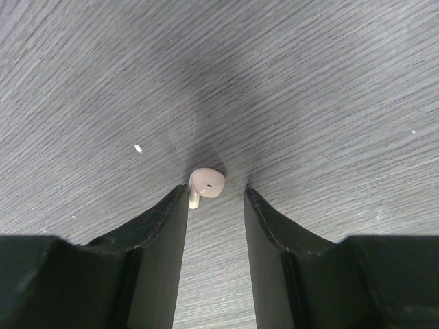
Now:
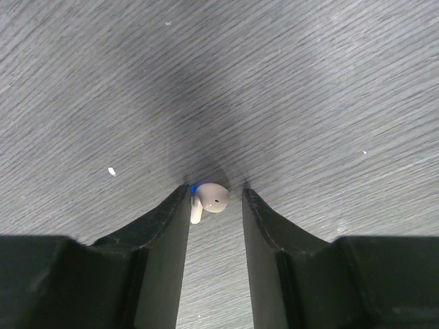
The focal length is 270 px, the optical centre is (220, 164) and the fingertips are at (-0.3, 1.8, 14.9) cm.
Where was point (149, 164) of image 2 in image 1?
[175, 141]
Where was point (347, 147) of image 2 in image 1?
[392, 126]
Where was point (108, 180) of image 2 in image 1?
[134, 158]
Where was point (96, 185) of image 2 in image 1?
[123, 162]
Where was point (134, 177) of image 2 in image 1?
[160, 155]
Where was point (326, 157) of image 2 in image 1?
[366, 137]
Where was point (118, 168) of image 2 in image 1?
[144, 146]
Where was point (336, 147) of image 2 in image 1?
[379, 126]
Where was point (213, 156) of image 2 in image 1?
[242, 134]
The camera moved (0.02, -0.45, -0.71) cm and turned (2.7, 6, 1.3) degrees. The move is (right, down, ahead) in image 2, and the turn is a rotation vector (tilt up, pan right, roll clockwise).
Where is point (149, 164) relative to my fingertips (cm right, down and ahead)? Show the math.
Same point in image 1: (175, 141)
Lens distortion: small
Without the rotation = (175, 141) rotated by (-2.7, -6, -1.3) degrees = (145, 155)
Parallax in y = 155 - 164 = -9 px, too small to triangulate
Depth ≈ 14.5 cm
Right of the camera = (x - centre x) · depth / focal length = (149 - 220) · 14.5 / 270 = -3.8 cm
Down from the camera = (y - centre y) · depth / focal length = (164 - 164) · 14.5 / 270 = 0.0 cm
From the fingertips = (right, down, depth) - fingertips = (-3.8, 0.0, 14.5) - (-0.3, 1.8, 14.9) = (-3.5, -1.8, -0.4) cm
Between the fingers? maybe
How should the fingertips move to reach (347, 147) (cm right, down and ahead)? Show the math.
Same point in image 1: (392, 126)
Lens distortion: small
Without the rotation = (392, 126) rotated by (-2.7, -6, -1.3) degrees = (353, 137)
Parallax in y = 137 - 147 = -10 px
Pixels from centre = 137 - 164 = -27 px
Depth = (focal length · move down - pixels from centre · move ahead) / parallax = (270 · (-0.45) - (-27) · (-0.71)) / (-10) = (-121.5 - 19.17) / (-10) = -140.67 / (-10) = 14.1 cm
Right of the camera = (x - centre x) · depth / focal length = (347 - 220) · 14.1 / 270 = 6.6 cm
Down from the camera = (y - centre y) · depth / focal length = (147 - 164) · 14.1 / 270 = -0.9 cm
From the fingertips = (right, down, depth) - fingertips = (6.6, -0.9, 14.1) - (-0.3, 1.8, 14.9) = (6.9, -2.7, -0.8) cm
Between the fingers? no
